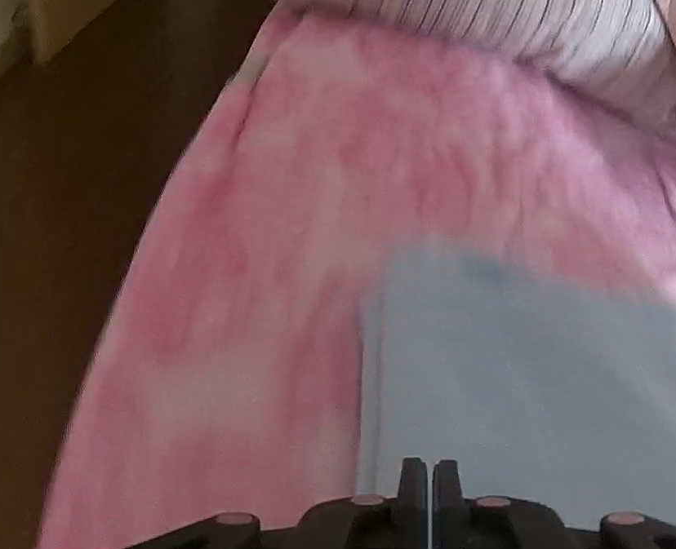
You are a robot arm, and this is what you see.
Q: What's the depth to the spot at column 54, row 419, in meters?
A: 0.793
Q: Can you tell how far the spot at column 576, row 119 is from the camera, in meters?
A: 0.466
Q: I wonder if the spot at column 554, row 144 is further away from the camera than the spot at column 331, row 451. (Y/N)
A: Y
Q: The spot at column 50, row 373 vs the spot at column 471, row 381, which is nearer the lens?
A: spot at column 471, row 381
Q: How far back from the lens is the spot at column 72, row 129, in meters?
A: 1.201
